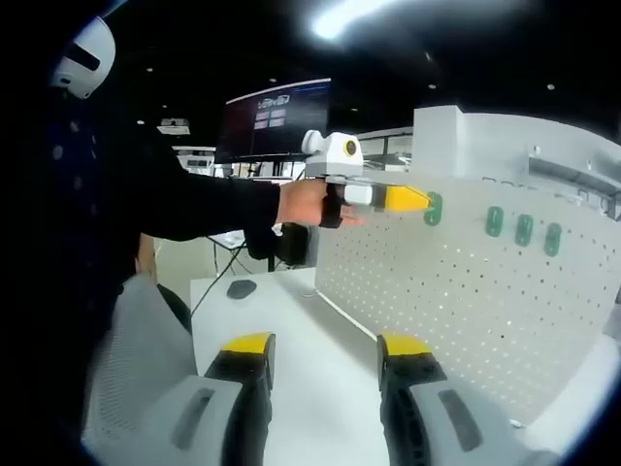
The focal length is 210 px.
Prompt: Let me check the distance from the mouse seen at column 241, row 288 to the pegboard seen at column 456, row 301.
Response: 55.6 cm

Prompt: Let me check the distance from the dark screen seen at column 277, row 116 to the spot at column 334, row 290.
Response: 69.6 cm

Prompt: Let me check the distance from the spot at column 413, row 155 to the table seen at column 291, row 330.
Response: 292.4 cm

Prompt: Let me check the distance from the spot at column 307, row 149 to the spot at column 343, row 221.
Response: 13.0 cm

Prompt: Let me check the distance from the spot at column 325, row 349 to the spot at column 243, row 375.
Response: 37.3 cm

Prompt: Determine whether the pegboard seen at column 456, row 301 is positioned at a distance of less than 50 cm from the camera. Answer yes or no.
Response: Yes

